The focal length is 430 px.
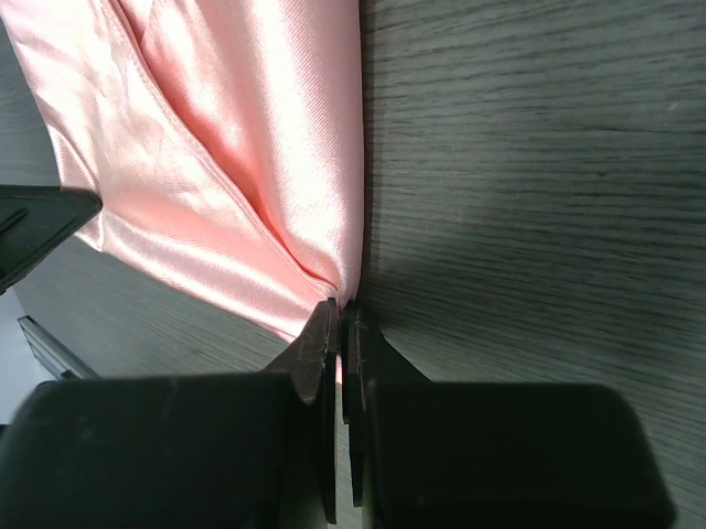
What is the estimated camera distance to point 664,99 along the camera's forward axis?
7.8cm

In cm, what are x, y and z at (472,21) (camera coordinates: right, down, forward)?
(2.6, -5.3, 9.4)

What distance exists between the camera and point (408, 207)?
124 mm

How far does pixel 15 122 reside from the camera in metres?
0.33

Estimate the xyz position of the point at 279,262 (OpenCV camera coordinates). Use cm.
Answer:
(-2.8, 0.0, 16.1)

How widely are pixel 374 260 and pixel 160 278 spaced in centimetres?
14.2

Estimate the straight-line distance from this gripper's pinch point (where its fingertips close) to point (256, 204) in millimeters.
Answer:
52

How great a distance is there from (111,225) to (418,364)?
0.675 feet

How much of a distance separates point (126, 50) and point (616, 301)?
0.20 meters

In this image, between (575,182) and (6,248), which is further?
(6,248)

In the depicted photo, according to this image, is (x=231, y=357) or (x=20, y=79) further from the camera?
(x=20, y=79)

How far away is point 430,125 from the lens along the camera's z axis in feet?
0.36

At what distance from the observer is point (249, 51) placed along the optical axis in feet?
0.42

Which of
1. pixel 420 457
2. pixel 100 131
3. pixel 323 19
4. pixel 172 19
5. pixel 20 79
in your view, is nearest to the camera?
pixel 420 457

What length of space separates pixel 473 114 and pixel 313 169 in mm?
49

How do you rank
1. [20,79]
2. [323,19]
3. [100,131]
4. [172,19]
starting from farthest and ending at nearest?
[20,79] → [100,131] → [172,19] → [323,19]

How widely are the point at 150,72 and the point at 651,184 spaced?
0.18 meters

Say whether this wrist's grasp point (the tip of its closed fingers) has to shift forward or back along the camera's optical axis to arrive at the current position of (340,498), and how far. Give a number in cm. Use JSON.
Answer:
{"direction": "back", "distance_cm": 5.4}

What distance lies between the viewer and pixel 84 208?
254 mm

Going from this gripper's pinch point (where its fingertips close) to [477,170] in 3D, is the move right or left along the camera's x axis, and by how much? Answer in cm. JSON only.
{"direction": "right", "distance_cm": 3.3}

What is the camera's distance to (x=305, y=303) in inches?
6.29

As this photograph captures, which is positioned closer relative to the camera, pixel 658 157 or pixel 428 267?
pixel 658 157

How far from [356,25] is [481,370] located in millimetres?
103

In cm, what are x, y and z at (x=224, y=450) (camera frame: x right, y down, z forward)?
(-0.9, 1.3, 3.1)

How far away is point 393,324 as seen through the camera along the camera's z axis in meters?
0.14

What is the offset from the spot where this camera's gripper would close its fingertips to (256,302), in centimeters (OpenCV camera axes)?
(-3.8, -0.2, 2.9)

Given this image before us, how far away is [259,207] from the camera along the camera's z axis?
0.16 m
